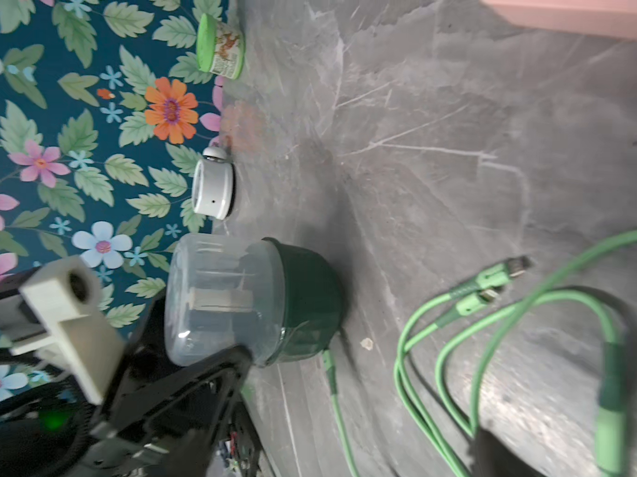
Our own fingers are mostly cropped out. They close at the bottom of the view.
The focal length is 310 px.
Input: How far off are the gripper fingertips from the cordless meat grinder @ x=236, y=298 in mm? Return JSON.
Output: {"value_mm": 132}
